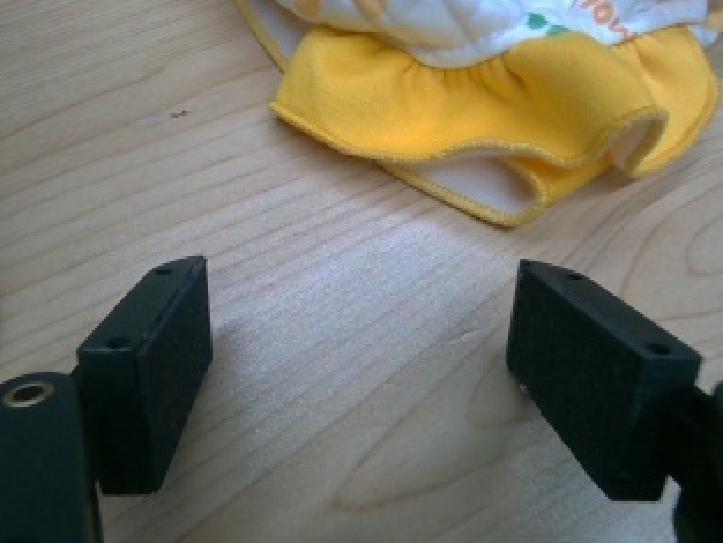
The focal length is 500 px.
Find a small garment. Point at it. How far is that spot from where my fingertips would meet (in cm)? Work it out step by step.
Where the fingertips would meet: pixel (354, 299), depth ≈ 11.4 cm
Small garment: pixel (507, 91), depth ≈ 12.5 cm
Ahead = object depth − fingertip depth = 12.5 − 11.4 = 1.1 cm
Right of the fingertips ≈ 3.9 cm
Down from the fingertips ≈ -5.1 cm
Total distance = √(ahead² + right² + down²) = √(1.1² + 3.9² + (-5.1)²) = 6.5 cm
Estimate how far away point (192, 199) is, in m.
0.13
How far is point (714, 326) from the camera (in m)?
0.11
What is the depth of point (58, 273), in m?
0.12
